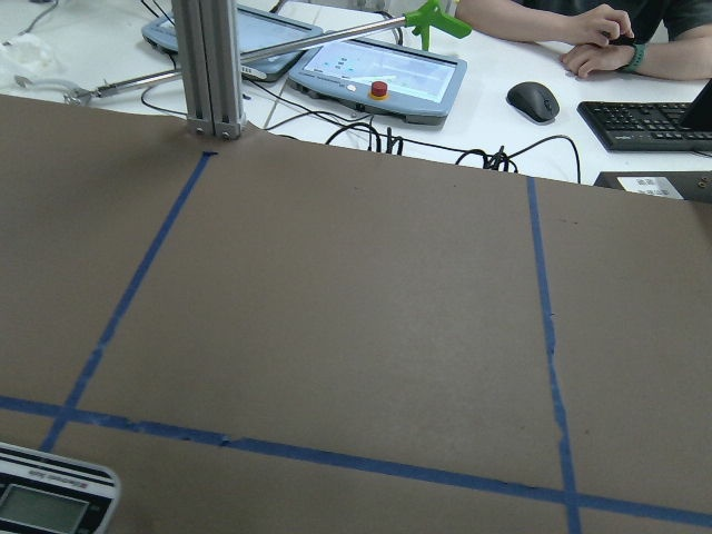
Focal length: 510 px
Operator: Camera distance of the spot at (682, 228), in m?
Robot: It's roughly 0.617 m from the lens.
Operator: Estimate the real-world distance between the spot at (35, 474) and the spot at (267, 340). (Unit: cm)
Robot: Around 19.2 cm.
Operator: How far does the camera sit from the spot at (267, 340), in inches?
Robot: Looks like 18.0 in.
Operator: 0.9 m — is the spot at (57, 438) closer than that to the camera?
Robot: Yes
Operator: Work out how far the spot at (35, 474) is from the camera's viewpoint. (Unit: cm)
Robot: Approximately 34.3 cm.
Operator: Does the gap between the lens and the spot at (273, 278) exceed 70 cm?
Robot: No
